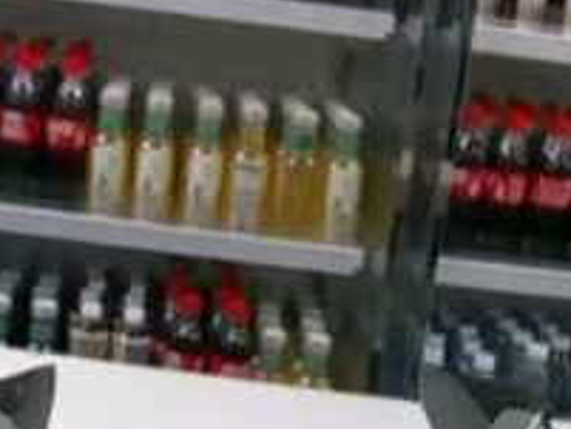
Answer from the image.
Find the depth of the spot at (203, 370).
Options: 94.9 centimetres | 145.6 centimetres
145.6 centimetres
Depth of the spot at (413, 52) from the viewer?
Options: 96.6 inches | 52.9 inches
52.9 inches
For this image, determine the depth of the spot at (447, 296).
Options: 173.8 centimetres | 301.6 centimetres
173.8 centimetres
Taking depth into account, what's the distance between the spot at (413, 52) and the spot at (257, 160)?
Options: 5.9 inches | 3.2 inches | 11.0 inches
11.0 inches
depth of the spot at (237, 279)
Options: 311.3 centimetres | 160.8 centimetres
160.8 centimetres
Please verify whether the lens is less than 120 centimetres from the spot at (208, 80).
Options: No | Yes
No
